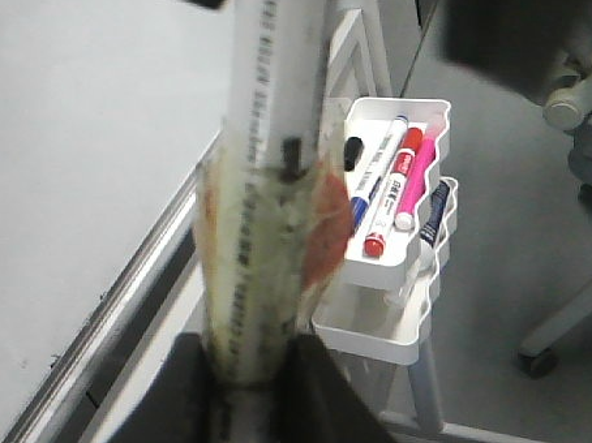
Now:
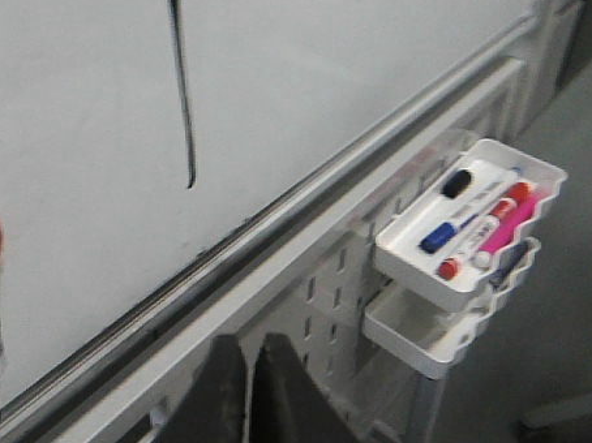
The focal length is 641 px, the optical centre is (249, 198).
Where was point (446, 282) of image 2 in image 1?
[377, 260]
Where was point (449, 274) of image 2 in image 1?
[377, 250]
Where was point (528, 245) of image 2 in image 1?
[448, 185]
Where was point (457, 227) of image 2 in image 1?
[366, 198]
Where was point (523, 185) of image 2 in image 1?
[414, 130]
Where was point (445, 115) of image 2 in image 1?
hidden
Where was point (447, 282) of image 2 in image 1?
[379, 259]
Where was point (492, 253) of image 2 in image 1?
[411, 211]
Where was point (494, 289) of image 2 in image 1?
[432, 245]
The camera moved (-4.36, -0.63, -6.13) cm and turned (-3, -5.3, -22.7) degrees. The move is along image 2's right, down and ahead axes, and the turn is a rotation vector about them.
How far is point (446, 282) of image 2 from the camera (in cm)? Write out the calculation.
In image 1: (377, 260)
Lens distortion: small
Corrected for the turn = (377, 260) rotated by (3, 5.3, 22.7) degrees = (409, 285)
Disparity in x = 409 - 446 = -37 px
Pixels from centre = 409 - 249 = 160 px
Depth = (focal length × move right - pixels from centre × move ahead) / disparity = (641 × (-4.36) - 160 × (-6.13)) / (-37) = (-2794.76 - (-980.8)) / (-37) = -1813.96 / (-37) = 49.0 cm
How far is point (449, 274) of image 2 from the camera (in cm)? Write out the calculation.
In image 1: (377, 250)
Lens distortion: small
Corrected for the turn = (377, 250) rotated by (3, 5.3, 22.7) degrees = (413, 276)
Disparity in x = 413 - 449 = -36 px
Pixels from centre = 413 - 249 = 164 px
Depth = (focal length × move right - pixels from centre × move ahead) / disparity = (641 × (-4.36) - 164 × (-6.13)) / (-36) = (-2794.76 - (-1005.32)) / (-36) = -1789.44 / (-36) = 49.7 cm
